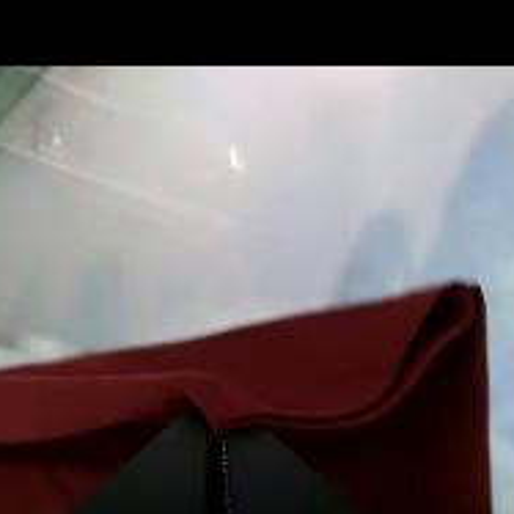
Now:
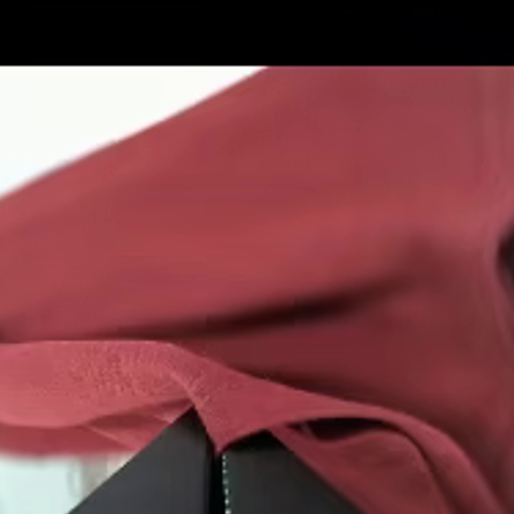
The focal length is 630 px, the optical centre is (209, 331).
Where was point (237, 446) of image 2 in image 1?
on the gripper
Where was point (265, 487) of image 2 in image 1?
on the gripper
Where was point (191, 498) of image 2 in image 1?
on the gripper
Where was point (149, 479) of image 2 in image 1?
on the gripper
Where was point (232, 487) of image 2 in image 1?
on the gripper
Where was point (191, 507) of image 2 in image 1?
on the gripper
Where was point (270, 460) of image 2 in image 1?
on the gripper
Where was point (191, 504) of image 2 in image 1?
on the gripper
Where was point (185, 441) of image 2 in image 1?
on the gripper
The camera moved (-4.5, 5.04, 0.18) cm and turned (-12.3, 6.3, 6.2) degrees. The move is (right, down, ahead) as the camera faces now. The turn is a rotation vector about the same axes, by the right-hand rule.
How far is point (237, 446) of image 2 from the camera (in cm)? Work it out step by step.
Same point in image 1: it moves with the camera, so can't triangulate
Estimated depth ≈ 13.3 cm
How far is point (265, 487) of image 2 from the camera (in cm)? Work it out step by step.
Same point in image 1: it moves with the camera, so can't triangulate
Estimated depth ≈ 11.3 cm
